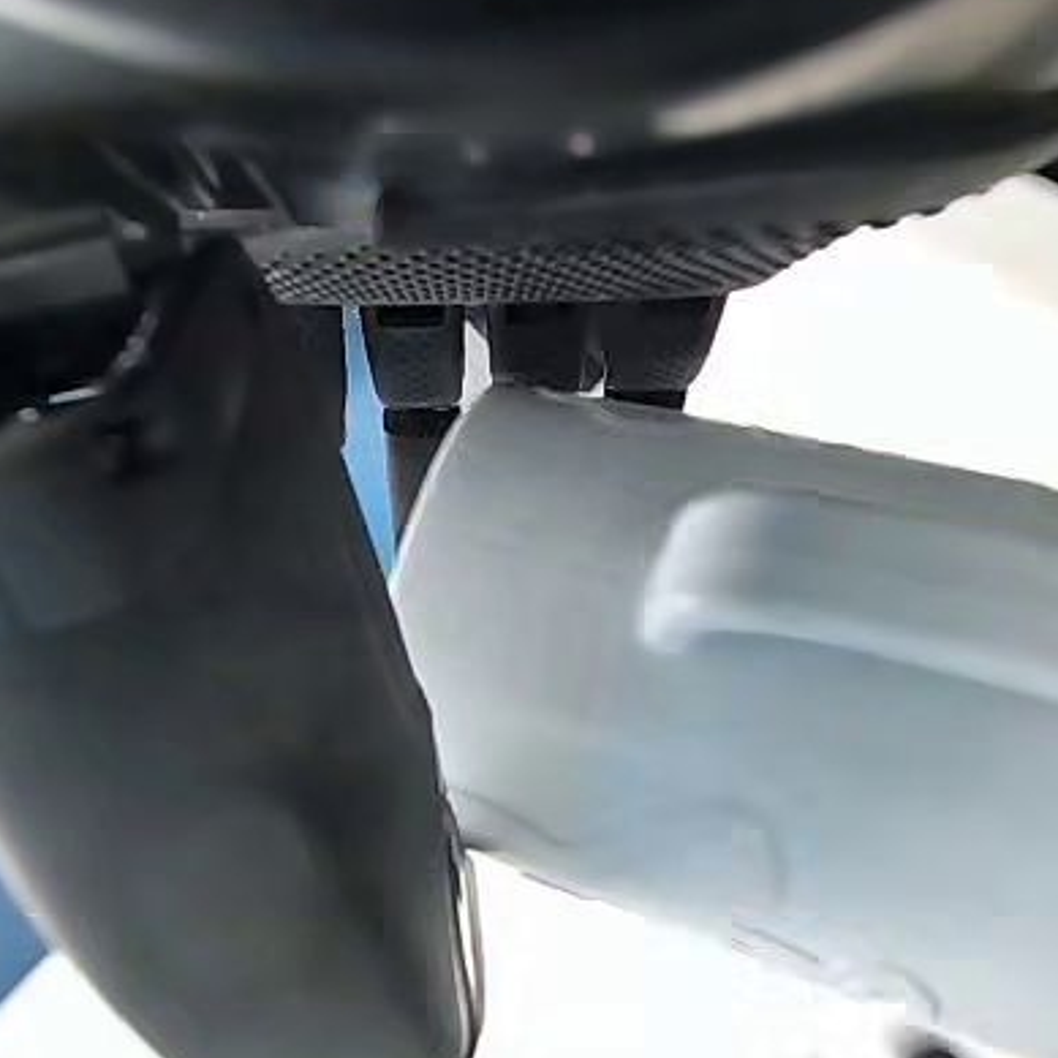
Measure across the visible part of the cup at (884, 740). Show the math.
Actual size ≈ 5.1 cm
Endpoints: (833, 977), (943, 469)
Apparent size = √((943 - 833)² + (977 - 469)²) = 520 px
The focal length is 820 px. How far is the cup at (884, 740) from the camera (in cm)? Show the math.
Depth = focal length · actual size / apparent size = 820 · 5.1 / 520 = 8.0 cm
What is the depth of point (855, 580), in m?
0.08
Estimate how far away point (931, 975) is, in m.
0.08
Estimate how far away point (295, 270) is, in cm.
8.1
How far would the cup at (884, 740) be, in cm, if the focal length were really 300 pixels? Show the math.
Depth = focal length · actual size / apparent size = 300 · 5.1 / 520 = 2.9 cm
